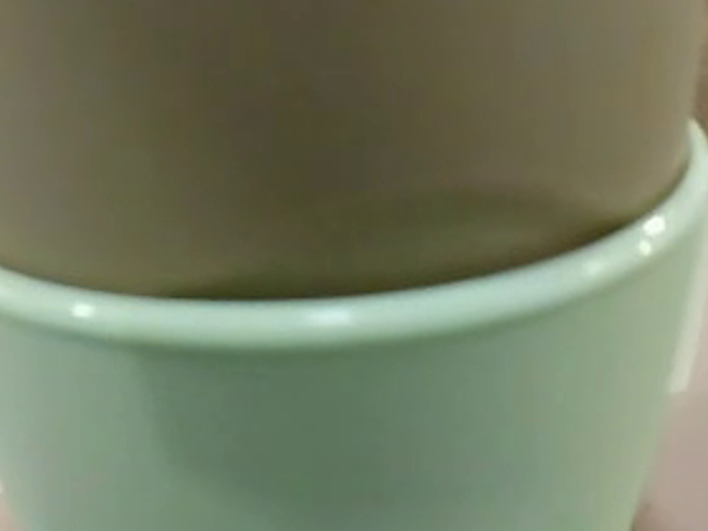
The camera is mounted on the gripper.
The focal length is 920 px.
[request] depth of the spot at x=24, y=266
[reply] 0.060m
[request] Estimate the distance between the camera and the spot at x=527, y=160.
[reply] 0.056m
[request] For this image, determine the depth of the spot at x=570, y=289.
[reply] 0.059m
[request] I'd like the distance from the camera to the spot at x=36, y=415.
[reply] 0.065m
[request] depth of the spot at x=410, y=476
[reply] 0.063m
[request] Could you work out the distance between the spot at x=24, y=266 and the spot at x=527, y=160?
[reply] 0.034m
